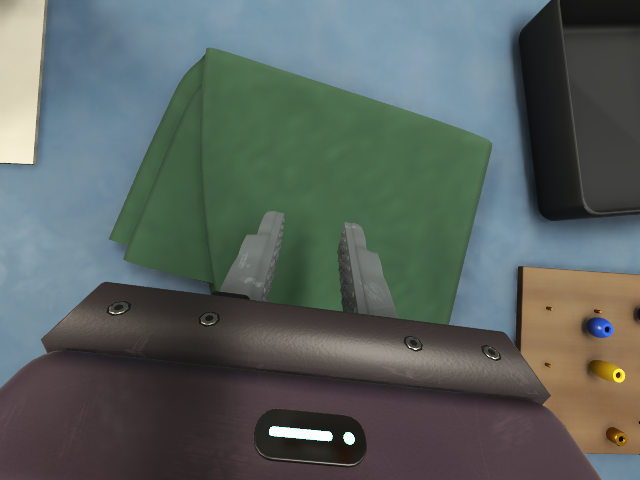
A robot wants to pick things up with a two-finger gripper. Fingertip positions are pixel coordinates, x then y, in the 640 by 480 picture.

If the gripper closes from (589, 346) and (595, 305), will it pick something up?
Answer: Yes

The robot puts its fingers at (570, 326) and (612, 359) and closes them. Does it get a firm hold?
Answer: No

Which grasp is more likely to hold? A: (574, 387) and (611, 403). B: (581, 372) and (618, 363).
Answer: B

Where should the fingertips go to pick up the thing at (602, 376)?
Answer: [[594, 387], [604, 349]]

